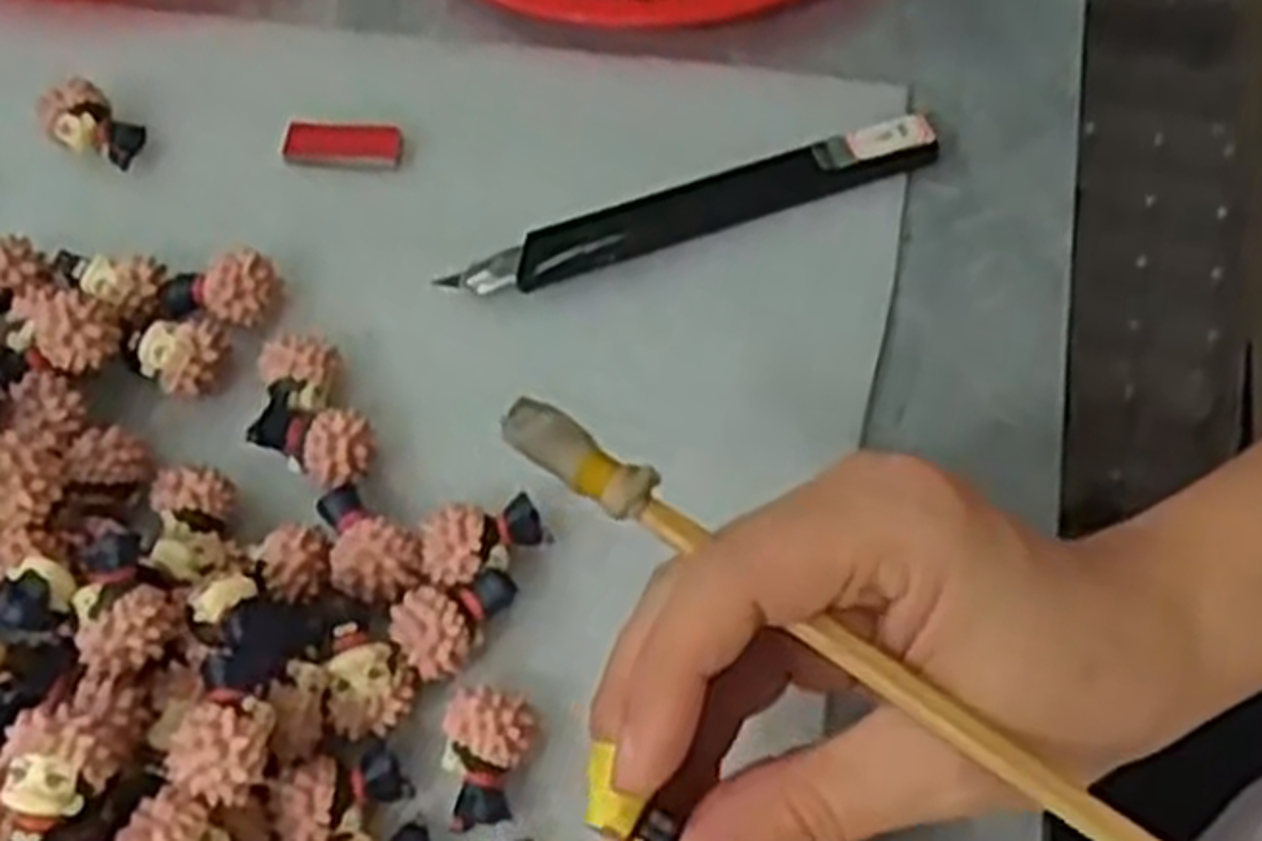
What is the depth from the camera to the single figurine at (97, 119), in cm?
42.1
